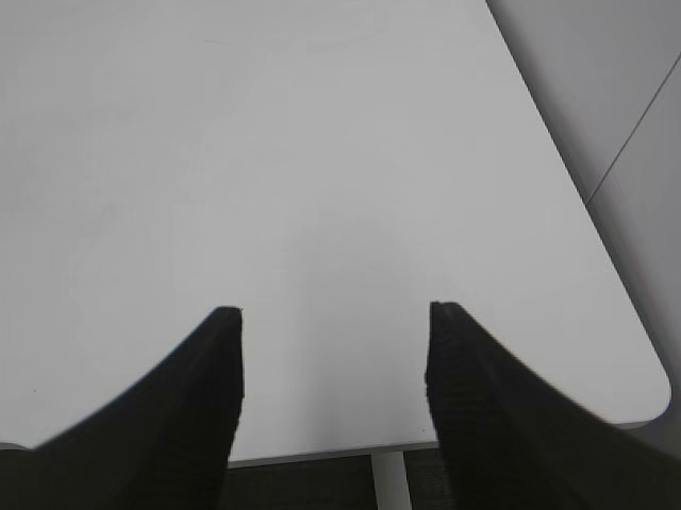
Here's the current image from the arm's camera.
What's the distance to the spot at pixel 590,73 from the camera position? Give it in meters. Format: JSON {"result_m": 0.490}
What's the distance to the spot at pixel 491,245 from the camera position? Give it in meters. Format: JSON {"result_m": 0.440}
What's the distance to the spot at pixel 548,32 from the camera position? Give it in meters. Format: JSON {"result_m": 0.562}
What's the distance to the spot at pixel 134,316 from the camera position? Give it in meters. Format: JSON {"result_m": 0.391}
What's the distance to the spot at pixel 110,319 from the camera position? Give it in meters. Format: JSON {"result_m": 0.389}
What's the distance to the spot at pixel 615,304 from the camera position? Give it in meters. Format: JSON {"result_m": 0.408}
